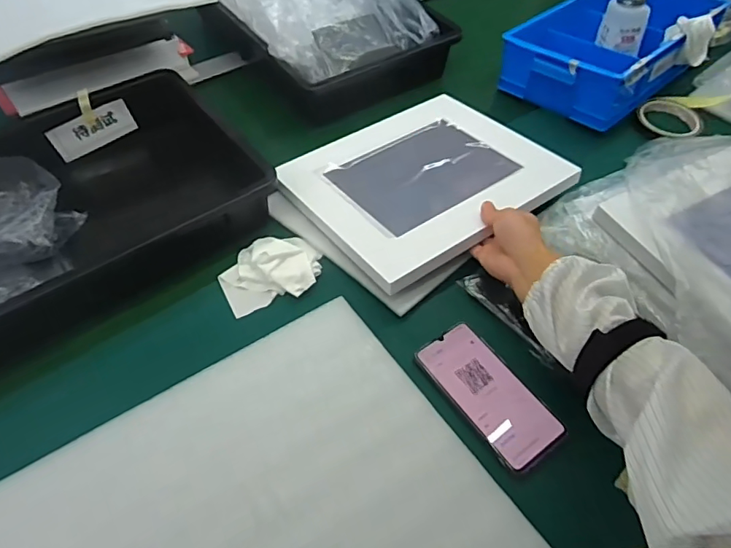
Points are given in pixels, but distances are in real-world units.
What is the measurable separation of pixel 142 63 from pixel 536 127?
571mm

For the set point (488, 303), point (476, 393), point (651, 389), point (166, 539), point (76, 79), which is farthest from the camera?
point (76, 79)

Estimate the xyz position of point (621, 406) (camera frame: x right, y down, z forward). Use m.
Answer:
(0.190, 0.098, 0.380)

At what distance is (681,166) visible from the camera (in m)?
0.59

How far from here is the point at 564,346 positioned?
43.0cm

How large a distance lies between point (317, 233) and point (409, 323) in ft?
0.50

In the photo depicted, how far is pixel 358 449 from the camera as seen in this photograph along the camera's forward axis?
460 mm

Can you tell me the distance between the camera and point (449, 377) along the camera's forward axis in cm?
49.9

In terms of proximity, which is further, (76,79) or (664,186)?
(76,79)

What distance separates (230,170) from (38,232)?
0.793 feet

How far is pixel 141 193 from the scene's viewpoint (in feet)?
2.29

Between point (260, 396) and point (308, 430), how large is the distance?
0.185 ft

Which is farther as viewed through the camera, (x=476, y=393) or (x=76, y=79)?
(x=76, y=79)

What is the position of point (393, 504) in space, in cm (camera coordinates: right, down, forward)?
(2.4, 19.5, 43.3)

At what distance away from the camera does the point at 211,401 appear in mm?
472

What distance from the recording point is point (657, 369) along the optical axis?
13.98 inches

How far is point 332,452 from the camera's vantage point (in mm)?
458

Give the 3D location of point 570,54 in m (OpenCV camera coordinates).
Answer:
(0.281, -0.302, 0.703)

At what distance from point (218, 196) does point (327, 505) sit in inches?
16.51

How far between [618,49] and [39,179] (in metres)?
0.79

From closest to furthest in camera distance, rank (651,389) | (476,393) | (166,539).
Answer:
(651,389) < (166,539) < (476,393)

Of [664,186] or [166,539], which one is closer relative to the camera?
[166,539]

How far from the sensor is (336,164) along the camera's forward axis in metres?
0.66
